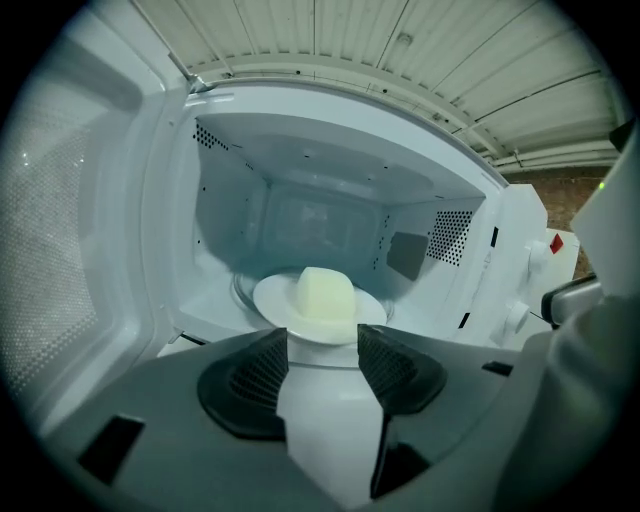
<question>What is the depth value of the surface at (308, 363)?</question>
<answer>12.5 cm</answer>
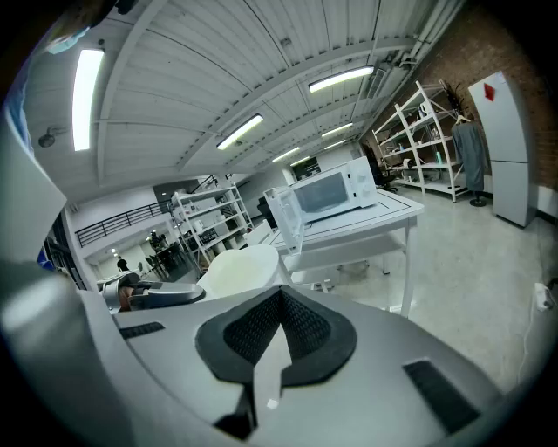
<question>What is the depth value of the surface at (200, 124)?</question>
<answer>189.7 cm</answer>
